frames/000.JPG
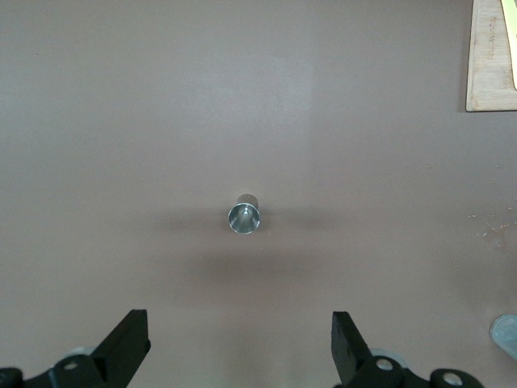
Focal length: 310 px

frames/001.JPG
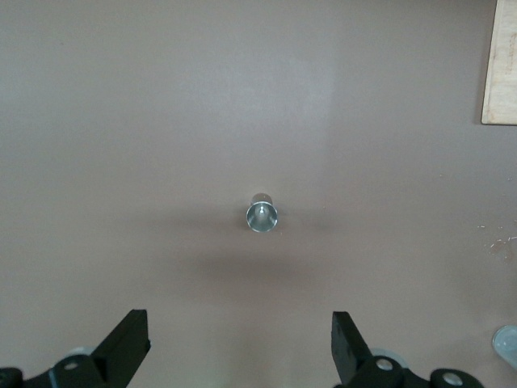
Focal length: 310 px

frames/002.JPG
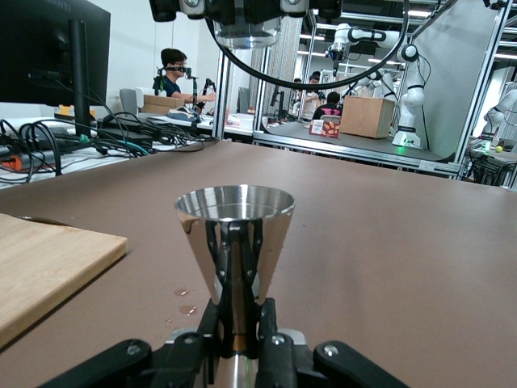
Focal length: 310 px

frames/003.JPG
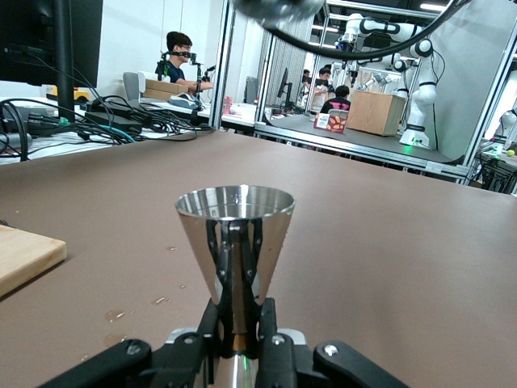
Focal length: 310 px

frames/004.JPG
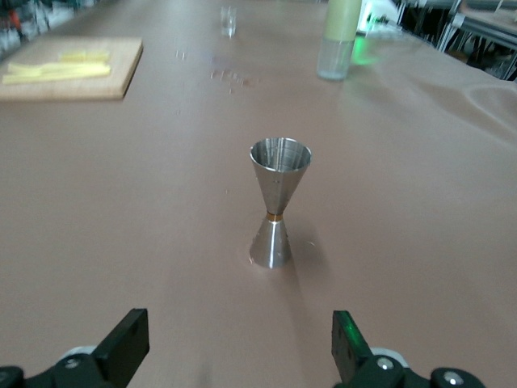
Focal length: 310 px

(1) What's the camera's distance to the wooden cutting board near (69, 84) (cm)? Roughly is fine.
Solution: 56 cm
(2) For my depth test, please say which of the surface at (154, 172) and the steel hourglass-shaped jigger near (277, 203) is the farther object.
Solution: the surface at (154, 172)
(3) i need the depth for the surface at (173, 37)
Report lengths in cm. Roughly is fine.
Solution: 91 cm
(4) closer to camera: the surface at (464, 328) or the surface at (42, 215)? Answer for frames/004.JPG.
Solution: the surface at (464, 328)
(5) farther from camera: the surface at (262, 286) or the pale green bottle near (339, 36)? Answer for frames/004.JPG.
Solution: the pale green bottle near (339, 36)
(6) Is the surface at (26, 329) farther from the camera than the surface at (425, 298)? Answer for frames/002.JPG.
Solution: nope
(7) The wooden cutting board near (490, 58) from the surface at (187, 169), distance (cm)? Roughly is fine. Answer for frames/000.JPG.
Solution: 56 cm
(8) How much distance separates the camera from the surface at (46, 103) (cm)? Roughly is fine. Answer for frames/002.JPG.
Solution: 87 cm
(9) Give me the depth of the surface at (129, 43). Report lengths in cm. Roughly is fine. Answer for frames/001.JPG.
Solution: 54 cm
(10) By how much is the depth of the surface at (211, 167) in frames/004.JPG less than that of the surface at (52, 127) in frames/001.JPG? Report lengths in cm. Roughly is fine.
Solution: 14 cm
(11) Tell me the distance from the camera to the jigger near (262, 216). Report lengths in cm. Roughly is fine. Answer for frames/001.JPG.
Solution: 49 cm
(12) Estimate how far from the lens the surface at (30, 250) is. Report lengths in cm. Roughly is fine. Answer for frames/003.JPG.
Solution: 29 cm
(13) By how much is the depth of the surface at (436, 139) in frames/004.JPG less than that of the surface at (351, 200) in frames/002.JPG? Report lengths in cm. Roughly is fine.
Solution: 19 cm
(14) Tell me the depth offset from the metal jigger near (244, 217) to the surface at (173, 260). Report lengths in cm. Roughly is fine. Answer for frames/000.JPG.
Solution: 12 cm
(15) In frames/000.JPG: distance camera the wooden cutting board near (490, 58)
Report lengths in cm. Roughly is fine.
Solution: 53 cm
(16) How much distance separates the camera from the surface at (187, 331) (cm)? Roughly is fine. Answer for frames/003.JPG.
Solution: 13 cm
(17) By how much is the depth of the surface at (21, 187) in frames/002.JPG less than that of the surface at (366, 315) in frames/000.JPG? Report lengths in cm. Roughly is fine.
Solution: 12 cm
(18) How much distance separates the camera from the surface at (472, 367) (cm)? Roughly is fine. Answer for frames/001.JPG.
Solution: 67 cm
